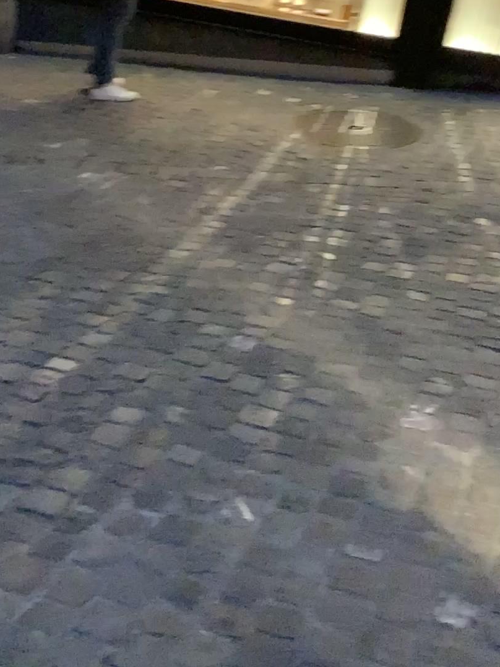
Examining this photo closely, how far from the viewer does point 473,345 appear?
312cm

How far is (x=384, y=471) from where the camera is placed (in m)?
2.43

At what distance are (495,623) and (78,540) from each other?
857 millimetres

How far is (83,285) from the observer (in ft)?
11.1

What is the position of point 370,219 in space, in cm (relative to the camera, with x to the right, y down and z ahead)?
(52, -49, 422)

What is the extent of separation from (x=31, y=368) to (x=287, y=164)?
2.47 metres

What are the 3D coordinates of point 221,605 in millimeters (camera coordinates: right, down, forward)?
(-55, 524, 1954)

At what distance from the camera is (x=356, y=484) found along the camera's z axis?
2.37m

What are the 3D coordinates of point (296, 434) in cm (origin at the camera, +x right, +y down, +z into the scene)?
(12, 26, 257)

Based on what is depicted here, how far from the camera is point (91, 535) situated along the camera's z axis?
2123 millimetres

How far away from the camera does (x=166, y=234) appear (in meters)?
3.89

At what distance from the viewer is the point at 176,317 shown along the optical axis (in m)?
3.18

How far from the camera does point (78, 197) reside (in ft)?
13.8

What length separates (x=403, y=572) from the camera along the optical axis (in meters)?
2.08

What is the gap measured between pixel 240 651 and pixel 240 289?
173 cm
